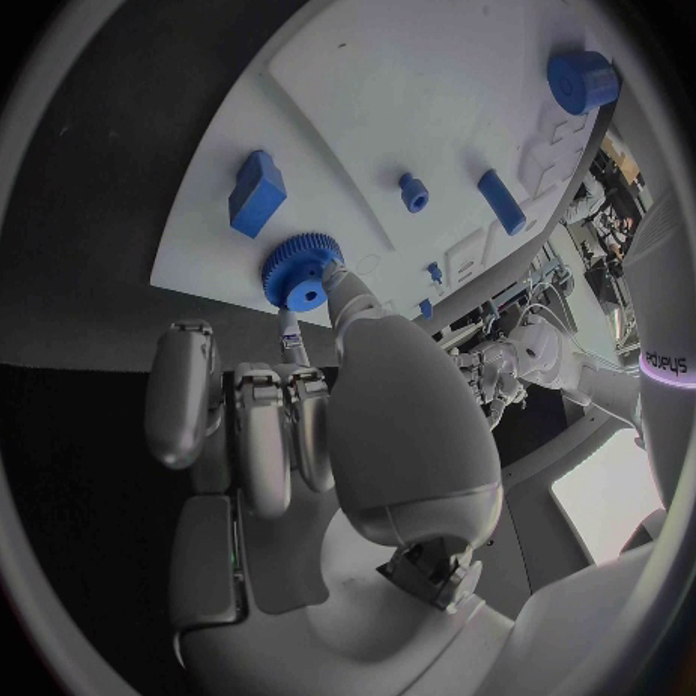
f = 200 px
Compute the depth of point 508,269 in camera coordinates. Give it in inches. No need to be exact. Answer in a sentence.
It's roughly 16 inches from the lens.

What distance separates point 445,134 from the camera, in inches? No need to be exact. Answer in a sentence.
I'd estimate 3 inches.

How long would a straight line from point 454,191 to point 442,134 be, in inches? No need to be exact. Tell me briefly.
Straight line: 2 inches.

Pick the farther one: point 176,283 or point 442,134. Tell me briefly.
point 176,283

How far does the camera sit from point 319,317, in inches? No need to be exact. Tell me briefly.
9 inches.

